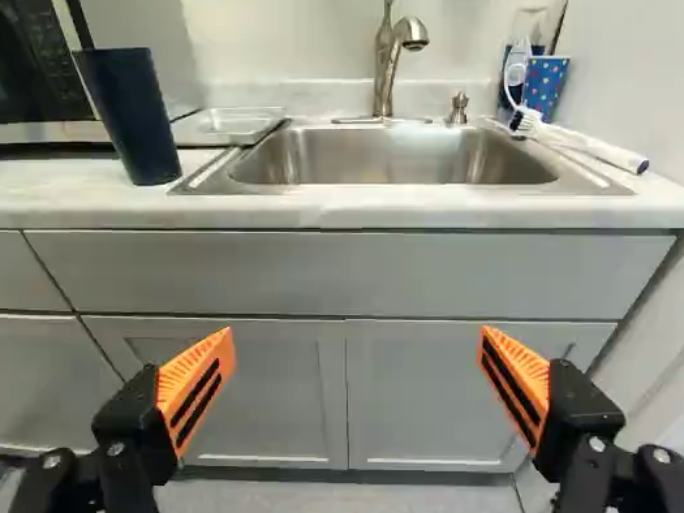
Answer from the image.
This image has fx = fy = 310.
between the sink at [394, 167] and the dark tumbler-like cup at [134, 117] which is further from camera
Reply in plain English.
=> The sink sits farther back.
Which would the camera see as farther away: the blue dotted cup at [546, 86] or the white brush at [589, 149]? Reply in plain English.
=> Probably the blue dotted cup.
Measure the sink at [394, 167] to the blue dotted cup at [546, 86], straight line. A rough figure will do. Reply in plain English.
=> They're about 380 millimeters apart.
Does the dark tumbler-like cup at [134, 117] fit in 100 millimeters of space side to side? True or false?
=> true
